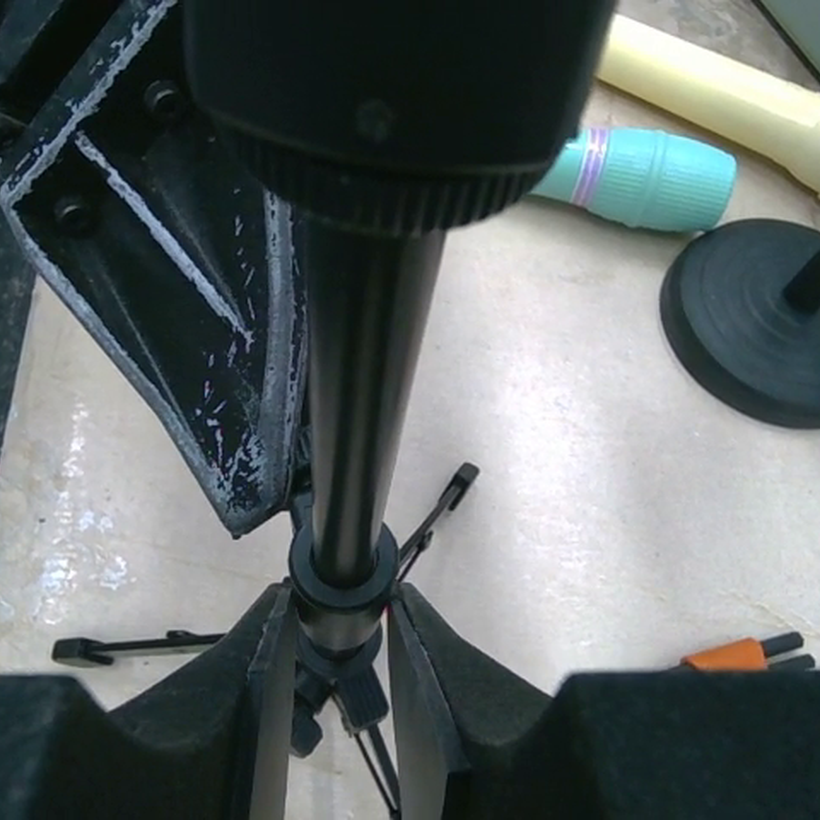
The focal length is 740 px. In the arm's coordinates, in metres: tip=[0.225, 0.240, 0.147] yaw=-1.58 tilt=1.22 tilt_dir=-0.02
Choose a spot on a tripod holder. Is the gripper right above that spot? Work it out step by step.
Tripod holder: pixel (784, 325)
Going straight down, the gripper lands at: (341, 601)
Offset right in the image ≈ 0.203 m
Offset up in the image ≈ 0.151 m
Image right, in the arm's axes = (cos(yaw), sin(yaw)) = (cos(-1.58), sin(-1.58)) = (-0.009, -1.000)
Image up, in the arm's axes = (-sin(yaw), cos(yaw)) = (1.000, -0.009)
Move = offset right × image right + offset up × image up = 0.203 × (-0.009, -1.000) + 0.151 × (1.000, -0.009) = (0.149, -0.204) m
New position = tip + move = (0.225, 0.240) + (0.149, -0.204) = (0.374, 0.036) m
Distance to move = √(0.149² + (-0.204)²) = 0.253 m
Lined up (within 0.02 m)? 0.253 ≥ 0.02, so no
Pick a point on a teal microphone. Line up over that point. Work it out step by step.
Teal microphone: pixel (639, 175)
Going straight down, the gripper lands at: (341, 601)
Offset right in the image ≈ 0.143 m
Offset up in the image ≈ 0.221 m
Image right, in the arm's axes = (cos(yaw), sin(yaw)) = (cos(-1.58), sin(-1.58)) = (-0.009, -1.000)
Image up, in the arm's axes = (-sin(yaw), cos(yaw)) = (1.000, -0.009)
Move = offset right × image right + offset up × image up = 0.143 × (-0.009, -1.000) + 0.221 × (1.000, -0.009) = (0.220, -0.145) m
New position = tip + move = (0.225, 0.240) + (0.220, -0.145) = (0.445, 0.095) m
Distance to move = √(0.220² + (-0.145)²) = 0.263 m
Lined up before moving (within 0.02 m)? 0.263 ≥ 0.02, so no
